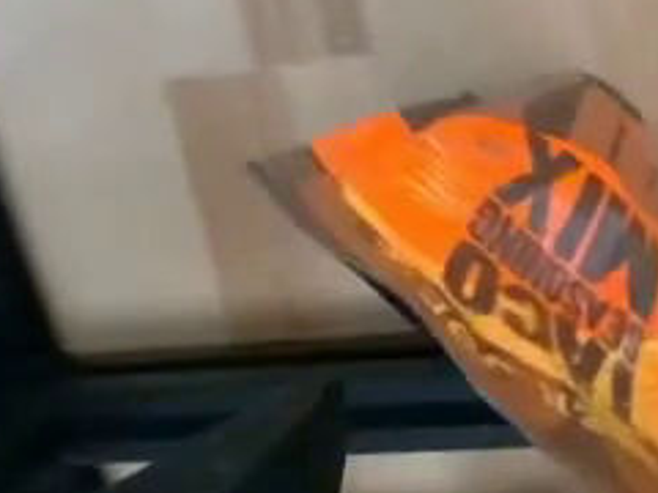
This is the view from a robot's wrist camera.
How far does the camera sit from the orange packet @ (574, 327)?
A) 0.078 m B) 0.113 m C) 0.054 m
B
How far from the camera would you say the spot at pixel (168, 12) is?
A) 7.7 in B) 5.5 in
A
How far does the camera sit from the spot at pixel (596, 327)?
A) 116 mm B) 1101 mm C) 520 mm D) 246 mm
A
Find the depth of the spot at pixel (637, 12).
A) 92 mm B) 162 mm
B
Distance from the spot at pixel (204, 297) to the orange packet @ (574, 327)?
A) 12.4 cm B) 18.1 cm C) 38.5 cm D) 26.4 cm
A
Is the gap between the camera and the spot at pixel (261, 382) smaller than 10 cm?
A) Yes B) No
B
